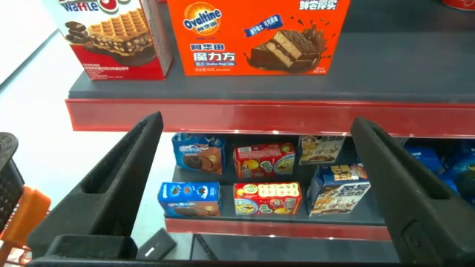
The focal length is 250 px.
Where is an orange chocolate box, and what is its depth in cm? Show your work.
Location: (245, 37)
Edge pixels: (177, 37), (338, 37)
Size in the image = 338 - 177 = 161 px
Real size ≈ 16.5 cm
Distance from the camera = focal length · real size / size in the image = 250 · 16.5 / 161 = 25.6 cm
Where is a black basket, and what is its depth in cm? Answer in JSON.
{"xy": [12, 182], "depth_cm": 32.6}
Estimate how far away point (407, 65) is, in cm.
30.3
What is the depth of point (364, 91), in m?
0.270
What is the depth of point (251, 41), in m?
0.254
